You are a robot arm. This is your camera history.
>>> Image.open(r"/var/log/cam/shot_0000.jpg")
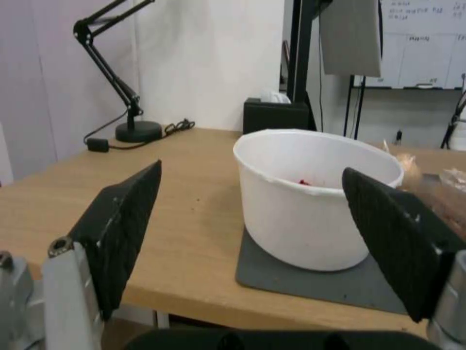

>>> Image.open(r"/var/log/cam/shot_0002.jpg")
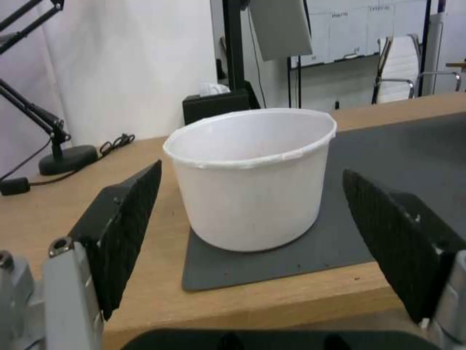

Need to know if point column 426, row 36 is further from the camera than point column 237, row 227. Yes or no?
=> Yes.
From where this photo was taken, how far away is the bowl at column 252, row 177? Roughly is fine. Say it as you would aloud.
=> Nine inches.
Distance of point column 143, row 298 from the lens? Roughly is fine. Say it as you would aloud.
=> Ten inches.
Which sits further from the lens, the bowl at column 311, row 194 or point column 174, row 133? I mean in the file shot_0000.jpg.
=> Point column 174, row 133.
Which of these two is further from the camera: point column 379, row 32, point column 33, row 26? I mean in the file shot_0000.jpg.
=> Point column 379, row 32.
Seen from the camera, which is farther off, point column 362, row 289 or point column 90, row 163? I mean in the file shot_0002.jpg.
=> Point column 90, row 163.
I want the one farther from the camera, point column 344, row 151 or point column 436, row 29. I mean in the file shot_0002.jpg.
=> Point column 436, row 29.
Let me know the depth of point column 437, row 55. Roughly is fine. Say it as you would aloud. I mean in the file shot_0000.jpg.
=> Ninety-nine inches.
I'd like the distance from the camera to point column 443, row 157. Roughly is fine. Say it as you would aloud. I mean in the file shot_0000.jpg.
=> Twenty-seven inches.
